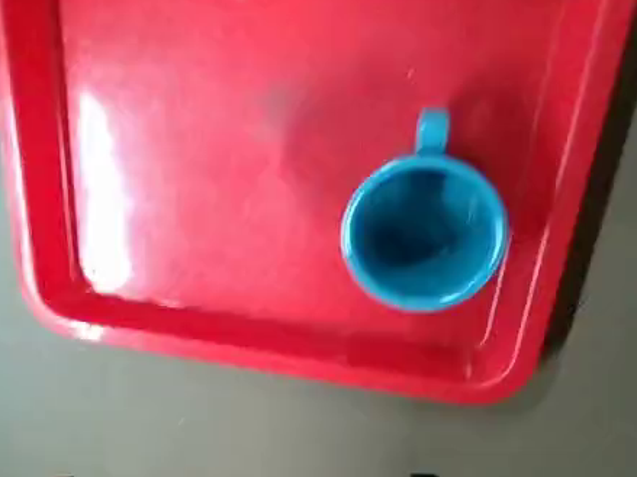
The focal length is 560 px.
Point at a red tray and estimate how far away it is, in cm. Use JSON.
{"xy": [250, 354], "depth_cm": 36.3}
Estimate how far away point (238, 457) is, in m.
0.432
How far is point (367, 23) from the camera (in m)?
0.300
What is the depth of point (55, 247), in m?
0.381
